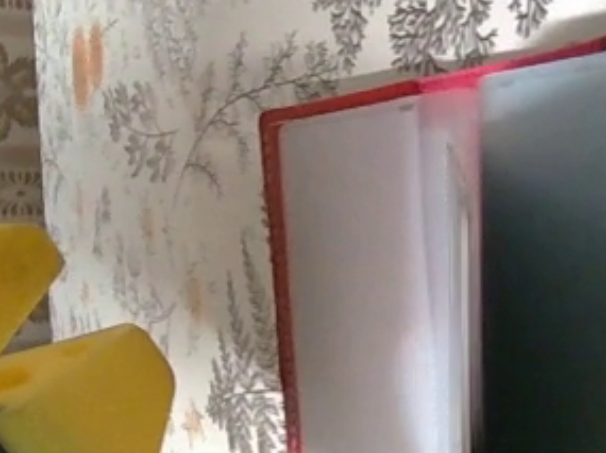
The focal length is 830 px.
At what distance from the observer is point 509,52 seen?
0.12 metres

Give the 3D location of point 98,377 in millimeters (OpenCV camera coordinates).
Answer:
(-33, 25, 143)

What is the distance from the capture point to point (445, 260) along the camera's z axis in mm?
123

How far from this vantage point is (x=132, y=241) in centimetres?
35.0

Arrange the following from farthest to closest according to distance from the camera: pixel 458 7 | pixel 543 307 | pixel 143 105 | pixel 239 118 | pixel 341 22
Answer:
pixel 143 105 > pixel 239 118 > pixel 341 22 > pixel 458 7 > pixel 543 307

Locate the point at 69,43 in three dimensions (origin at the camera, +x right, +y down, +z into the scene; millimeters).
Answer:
(-114, -90, 449)

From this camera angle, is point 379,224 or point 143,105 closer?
point 379,224

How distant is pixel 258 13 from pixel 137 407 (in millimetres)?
106

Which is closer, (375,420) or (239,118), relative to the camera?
(375,420)

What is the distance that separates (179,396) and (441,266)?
19.4 cm

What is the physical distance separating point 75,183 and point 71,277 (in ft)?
0.20

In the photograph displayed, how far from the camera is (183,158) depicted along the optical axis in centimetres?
27.7

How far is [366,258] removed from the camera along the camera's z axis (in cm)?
14.8

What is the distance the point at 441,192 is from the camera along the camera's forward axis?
0.12 meters

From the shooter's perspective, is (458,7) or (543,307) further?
(458,7)

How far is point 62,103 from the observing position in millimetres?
482

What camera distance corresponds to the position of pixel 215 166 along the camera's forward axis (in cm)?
24.8

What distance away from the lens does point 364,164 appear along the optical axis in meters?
0.15

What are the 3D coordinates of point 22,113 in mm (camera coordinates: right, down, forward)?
(-193, -77, 634)

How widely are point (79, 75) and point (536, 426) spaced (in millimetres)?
367

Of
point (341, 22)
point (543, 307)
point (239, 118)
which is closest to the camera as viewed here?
point (543, 307)

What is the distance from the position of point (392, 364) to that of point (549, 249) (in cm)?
5.0
